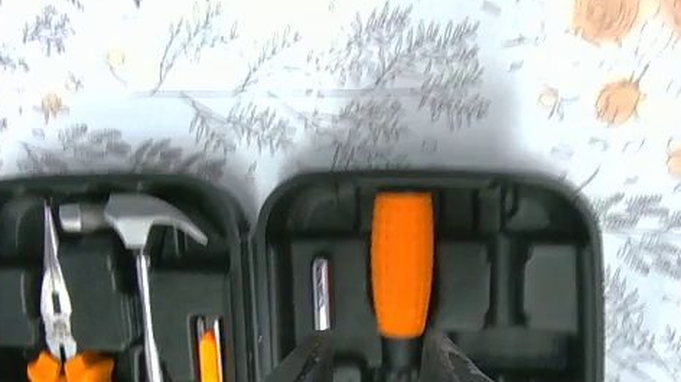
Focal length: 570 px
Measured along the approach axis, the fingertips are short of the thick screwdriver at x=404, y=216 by 9 centimetres.
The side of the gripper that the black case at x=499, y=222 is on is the right.
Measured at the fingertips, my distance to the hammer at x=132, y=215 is 16 centimetres.
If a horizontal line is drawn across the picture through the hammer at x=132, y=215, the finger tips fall below it.
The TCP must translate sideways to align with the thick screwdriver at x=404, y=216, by 1 centimetre to the right.
